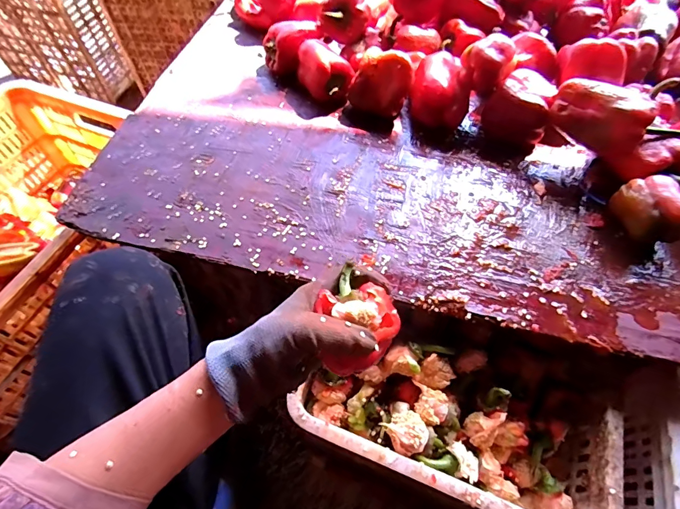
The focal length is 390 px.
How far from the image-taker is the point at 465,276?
45.1 cm

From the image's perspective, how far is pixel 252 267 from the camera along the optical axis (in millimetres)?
451

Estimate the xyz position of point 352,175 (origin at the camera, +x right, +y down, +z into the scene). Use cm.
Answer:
(1.7, -10.7, 53.0)

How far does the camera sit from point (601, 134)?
485 mm

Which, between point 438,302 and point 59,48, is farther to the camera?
point 59,48

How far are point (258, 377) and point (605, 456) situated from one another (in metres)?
0.38

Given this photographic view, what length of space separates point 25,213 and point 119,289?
0.54 m

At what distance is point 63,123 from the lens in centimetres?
77.4

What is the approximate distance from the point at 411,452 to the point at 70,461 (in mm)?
300

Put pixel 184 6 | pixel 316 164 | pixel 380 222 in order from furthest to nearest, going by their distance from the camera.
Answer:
pixel 184 6
pixel 316 164
pixel 380 222

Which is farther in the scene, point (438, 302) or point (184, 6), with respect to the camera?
point (184, 6)

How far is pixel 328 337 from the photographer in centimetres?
29.3

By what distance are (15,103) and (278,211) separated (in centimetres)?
61.8

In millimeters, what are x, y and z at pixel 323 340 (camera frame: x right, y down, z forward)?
(-12, 64, 293)

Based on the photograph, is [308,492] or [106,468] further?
[308,492]

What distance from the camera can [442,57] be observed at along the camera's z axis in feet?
1.85

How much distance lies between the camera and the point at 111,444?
28.0cm

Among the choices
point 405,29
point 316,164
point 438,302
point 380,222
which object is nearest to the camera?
point 438,302

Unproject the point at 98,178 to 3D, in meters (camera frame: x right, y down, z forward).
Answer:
(-0.318, -0.100, 0.518)

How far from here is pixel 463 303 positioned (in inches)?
17.00

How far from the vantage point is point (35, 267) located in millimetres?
507

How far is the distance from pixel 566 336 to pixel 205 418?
0.37m

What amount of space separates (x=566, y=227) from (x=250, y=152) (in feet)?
1.41
